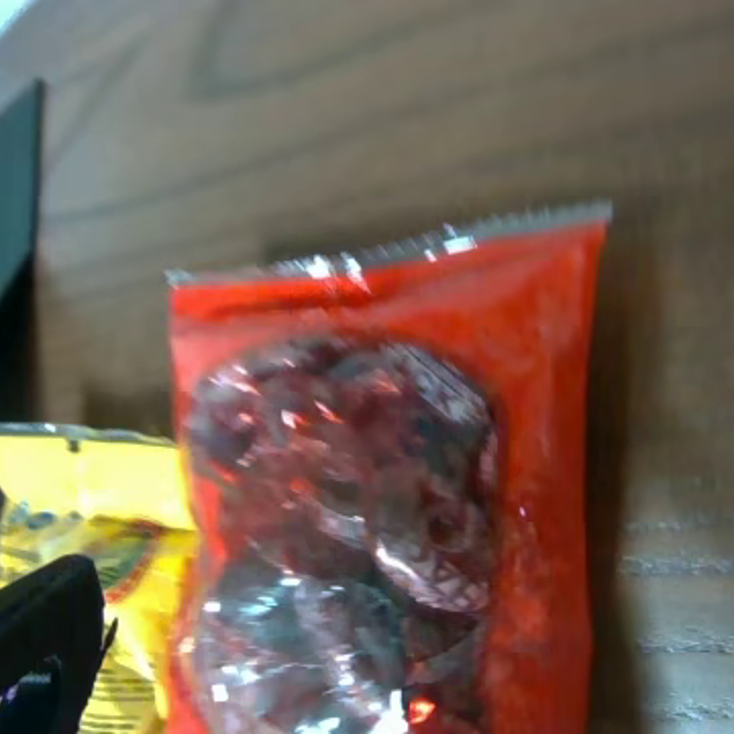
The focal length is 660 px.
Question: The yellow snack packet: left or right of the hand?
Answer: left

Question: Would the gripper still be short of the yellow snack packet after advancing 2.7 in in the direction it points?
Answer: yes

